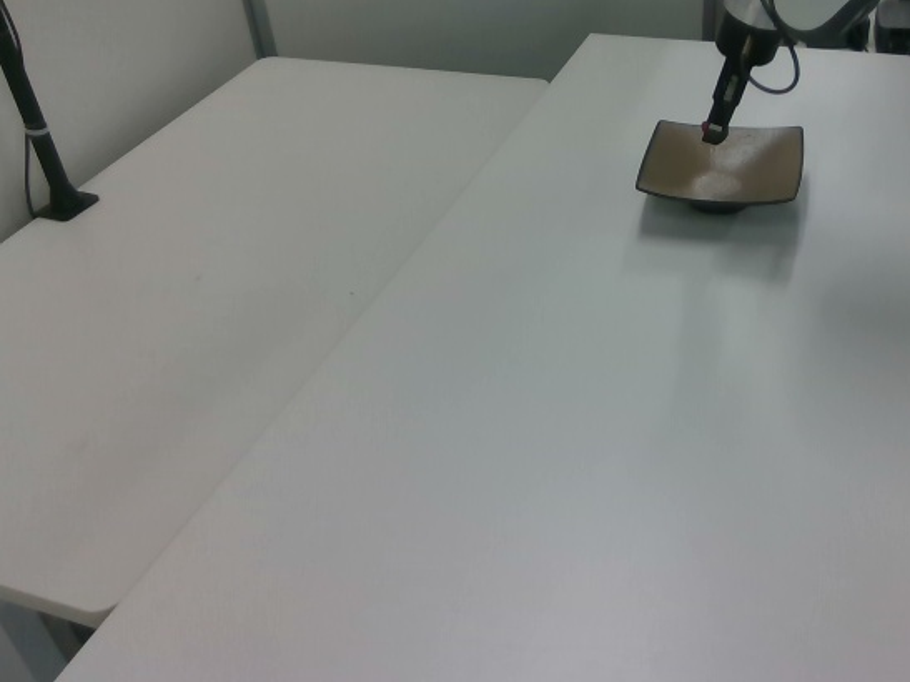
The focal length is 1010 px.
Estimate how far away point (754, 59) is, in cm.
120.6
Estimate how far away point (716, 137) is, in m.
1.304
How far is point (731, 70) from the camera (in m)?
1.222
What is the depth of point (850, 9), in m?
1.004
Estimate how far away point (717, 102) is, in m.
1.228
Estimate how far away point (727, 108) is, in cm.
123.7
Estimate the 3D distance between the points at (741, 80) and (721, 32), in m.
0.062
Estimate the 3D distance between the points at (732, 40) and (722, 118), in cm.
10.3
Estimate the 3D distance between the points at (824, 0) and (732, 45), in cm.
20.6
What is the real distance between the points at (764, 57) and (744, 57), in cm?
2.4
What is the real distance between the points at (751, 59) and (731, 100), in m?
0.053
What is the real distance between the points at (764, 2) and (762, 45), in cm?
6.1
